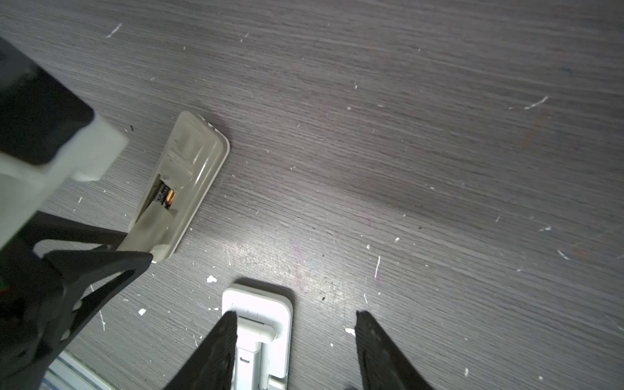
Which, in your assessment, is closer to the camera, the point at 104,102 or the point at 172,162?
the point at 172,162

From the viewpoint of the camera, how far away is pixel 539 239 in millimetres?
138

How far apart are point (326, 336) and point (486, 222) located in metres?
0.14

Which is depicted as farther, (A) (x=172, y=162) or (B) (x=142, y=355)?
(B) (x=142, y=355)

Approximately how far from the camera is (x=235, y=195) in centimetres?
19.5

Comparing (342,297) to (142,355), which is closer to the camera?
(342,297)

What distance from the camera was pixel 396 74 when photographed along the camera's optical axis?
0.15m

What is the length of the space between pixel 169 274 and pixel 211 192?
0.10 metres

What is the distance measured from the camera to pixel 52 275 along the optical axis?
0.10 meters

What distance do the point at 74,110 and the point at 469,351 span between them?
0.864 ft

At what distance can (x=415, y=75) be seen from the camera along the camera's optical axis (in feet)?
0.48

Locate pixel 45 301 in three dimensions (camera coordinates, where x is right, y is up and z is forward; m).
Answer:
(-0.114, -0.044, 0.098)

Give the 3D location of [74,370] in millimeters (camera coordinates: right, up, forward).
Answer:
(-301, -220, 293)

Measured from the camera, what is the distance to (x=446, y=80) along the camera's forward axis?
0.466 feet

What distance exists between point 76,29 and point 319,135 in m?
0.27

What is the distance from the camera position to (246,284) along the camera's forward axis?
202 mm

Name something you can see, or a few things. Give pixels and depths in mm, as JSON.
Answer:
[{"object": "table", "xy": [296, 266], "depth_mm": 186}]

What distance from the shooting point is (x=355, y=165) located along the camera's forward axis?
164mm
